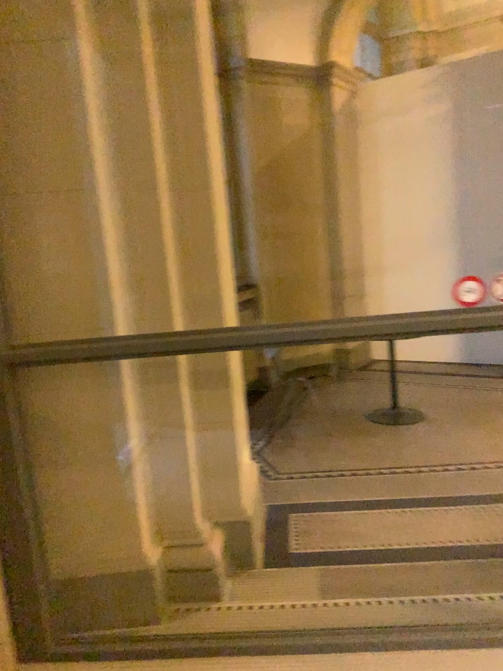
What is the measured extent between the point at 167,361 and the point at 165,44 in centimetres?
130

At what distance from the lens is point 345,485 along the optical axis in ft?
10.6

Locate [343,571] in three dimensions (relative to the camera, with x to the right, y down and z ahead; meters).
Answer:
(0.40, 1.06, 2.42)

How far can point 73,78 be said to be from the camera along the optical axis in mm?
1969

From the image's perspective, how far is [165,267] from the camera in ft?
7.39

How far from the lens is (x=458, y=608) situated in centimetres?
210

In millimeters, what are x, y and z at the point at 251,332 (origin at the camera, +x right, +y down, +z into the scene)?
(4, 16, 1839)

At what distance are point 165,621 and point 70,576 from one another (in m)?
0.41

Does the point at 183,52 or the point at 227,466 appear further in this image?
the point at 227,466

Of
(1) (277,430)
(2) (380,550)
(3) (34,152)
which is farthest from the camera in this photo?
(1) (277,430)

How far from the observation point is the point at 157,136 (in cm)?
223

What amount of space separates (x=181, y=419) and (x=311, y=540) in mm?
927

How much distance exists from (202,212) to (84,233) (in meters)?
0.54

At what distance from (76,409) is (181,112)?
1.28 metres

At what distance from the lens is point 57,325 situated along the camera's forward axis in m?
2.06

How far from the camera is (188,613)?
86.1 inches

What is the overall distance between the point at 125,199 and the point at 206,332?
72cm

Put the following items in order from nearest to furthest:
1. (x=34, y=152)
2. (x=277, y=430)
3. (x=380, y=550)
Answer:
1. (x=34, y=152)
2. (x=380, y=550)
3. (x=277, y=430)

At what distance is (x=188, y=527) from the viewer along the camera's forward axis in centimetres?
245

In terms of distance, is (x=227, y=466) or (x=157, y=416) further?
(x=227, y=466)

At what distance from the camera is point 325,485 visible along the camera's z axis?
326 cm

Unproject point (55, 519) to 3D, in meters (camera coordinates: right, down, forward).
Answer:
(-0.76, 0.74, 2.17)

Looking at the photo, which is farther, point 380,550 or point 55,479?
point 380,550
